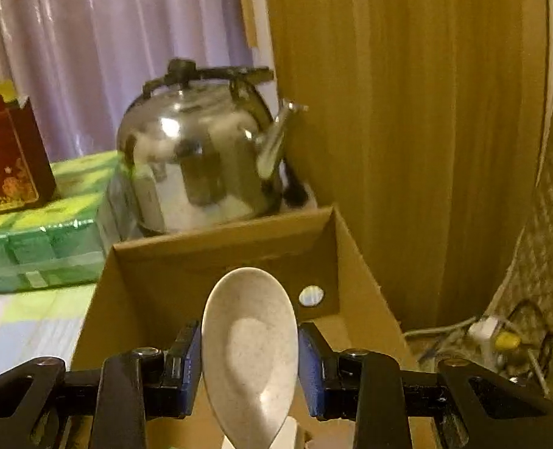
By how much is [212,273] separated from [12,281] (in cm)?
33.1

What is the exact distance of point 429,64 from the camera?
0.683m

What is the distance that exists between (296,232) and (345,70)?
14.63 inches

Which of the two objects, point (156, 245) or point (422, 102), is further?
point (422, 102)

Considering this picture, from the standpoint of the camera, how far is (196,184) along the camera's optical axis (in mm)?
590

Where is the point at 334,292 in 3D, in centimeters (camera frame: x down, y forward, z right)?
(6.9, 45.9, 5.9)

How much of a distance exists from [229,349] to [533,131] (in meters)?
0.822

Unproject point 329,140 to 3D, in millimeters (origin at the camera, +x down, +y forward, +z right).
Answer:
(-136, 733, 87)

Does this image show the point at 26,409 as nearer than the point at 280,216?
Yes

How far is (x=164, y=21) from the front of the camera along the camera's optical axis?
1.358 meters

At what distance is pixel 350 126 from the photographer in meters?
0.722

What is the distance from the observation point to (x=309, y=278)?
1.460 feet

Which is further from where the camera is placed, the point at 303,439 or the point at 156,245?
the point at 156,245

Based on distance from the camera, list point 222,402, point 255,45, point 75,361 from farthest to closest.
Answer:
point 255,45, point 75,361, point 222,402

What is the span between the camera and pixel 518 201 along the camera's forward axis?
0.831 metres

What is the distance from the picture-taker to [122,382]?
8.3 cm

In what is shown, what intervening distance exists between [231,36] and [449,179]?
0.926m

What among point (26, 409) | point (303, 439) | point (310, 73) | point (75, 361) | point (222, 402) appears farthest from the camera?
point (310, 73)

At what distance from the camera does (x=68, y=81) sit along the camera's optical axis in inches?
54.95

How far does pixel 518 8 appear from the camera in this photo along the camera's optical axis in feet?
2.105

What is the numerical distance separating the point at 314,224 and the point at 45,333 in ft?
1.142

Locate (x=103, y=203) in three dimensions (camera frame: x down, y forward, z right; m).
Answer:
(-0.028, 0.571, -0.227)

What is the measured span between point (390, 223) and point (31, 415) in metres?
0.800
